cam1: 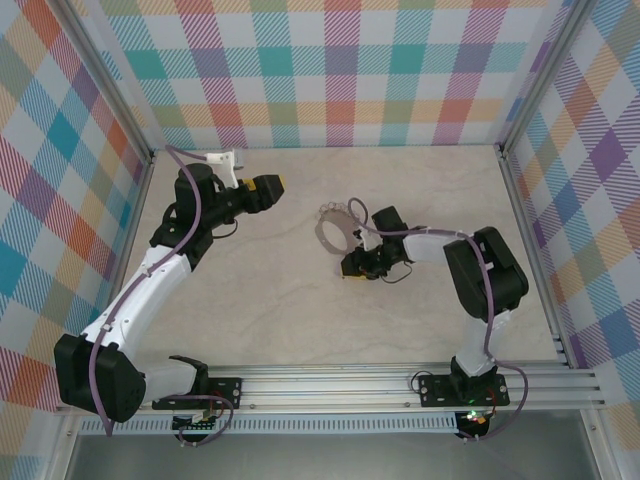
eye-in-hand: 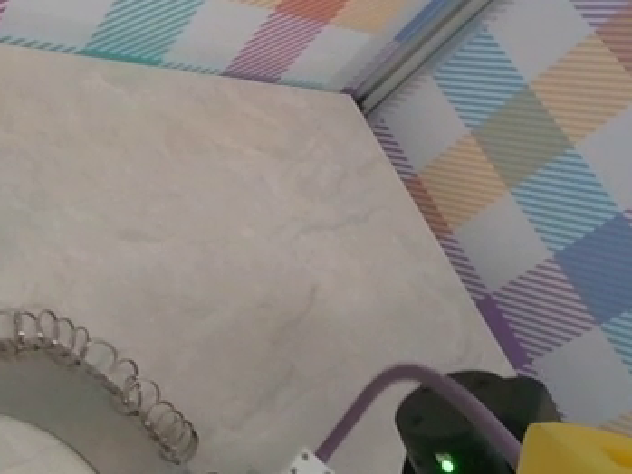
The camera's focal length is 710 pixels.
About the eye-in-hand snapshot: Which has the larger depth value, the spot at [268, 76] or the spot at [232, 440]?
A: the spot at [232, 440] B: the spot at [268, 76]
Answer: B
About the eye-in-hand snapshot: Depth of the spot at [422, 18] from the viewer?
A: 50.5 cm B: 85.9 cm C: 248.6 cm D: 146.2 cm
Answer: B
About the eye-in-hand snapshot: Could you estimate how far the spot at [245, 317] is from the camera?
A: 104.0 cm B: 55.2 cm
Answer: B
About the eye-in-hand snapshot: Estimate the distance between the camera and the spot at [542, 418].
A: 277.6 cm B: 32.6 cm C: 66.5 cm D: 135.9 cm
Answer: B
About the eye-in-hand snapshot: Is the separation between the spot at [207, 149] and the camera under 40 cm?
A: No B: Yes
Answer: A
